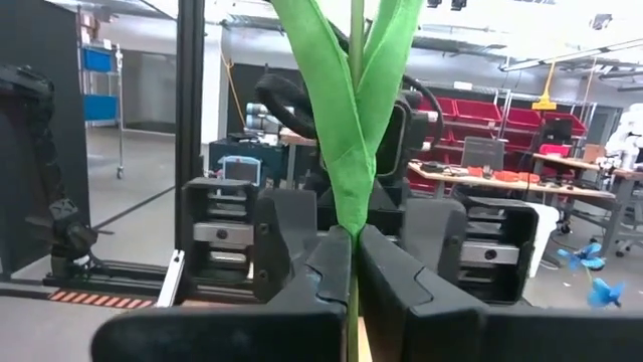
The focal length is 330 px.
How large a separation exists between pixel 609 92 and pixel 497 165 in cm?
251.9

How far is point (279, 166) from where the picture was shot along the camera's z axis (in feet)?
8.872

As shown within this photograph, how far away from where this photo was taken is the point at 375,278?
77 mm

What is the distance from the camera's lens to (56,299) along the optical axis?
1.867 m

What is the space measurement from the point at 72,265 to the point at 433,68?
4.833 meters

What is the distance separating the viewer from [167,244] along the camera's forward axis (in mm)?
2657

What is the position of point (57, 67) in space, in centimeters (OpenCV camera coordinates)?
(-191.4, -82.5, 232.3)

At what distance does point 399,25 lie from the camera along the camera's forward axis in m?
0.098

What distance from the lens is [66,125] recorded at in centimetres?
246.2

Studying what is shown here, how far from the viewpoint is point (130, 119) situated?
4473 mm

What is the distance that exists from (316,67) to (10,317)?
240.7cm

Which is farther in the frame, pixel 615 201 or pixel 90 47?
pixel 90 47

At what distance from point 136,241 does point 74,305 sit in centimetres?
85.8

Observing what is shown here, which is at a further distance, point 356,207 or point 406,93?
point 406,93

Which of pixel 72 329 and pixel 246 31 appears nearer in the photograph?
pixel 72 329

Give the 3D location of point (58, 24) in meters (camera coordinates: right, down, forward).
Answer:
(-1.887, -1.125, 2.300)

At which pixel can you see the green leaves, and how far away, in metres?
(352,132), 0.100 metres

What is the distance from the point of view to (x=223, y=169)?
259.1 centimetres
